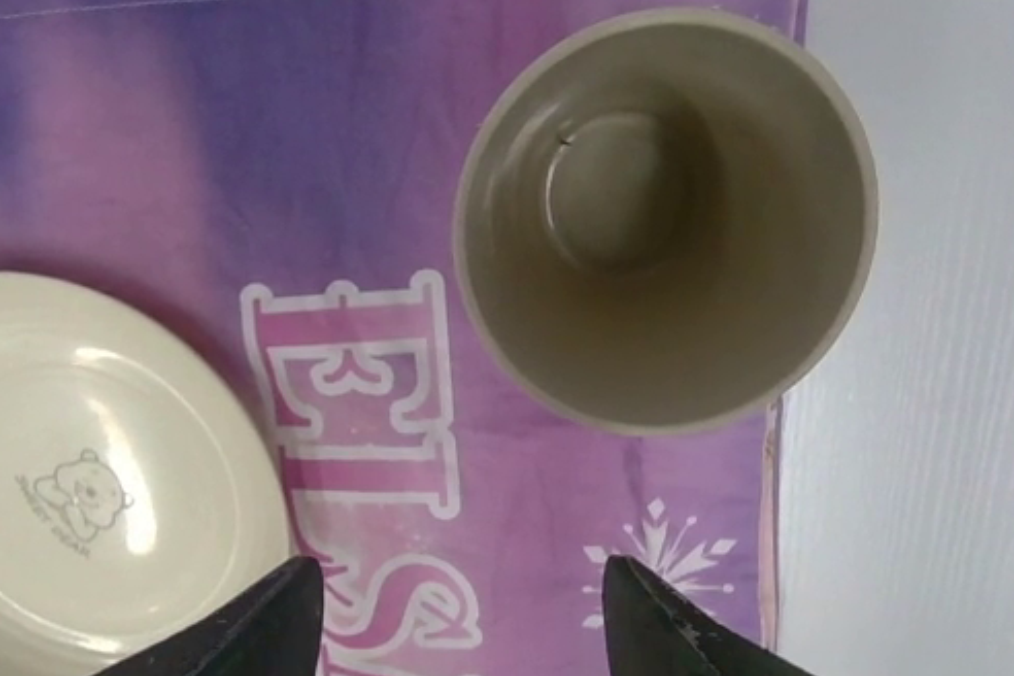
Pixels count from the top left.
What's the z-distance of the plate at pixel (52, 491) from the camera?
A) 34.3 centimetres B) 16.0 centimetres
A)
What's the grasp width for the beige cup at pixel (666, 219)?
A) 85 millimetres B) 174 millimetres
A)
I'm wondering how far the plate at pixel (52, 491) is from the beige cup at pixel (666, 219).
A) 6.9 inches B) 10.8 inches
B)
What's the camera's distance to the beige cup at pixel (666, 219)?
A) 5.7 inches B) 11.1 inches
B)
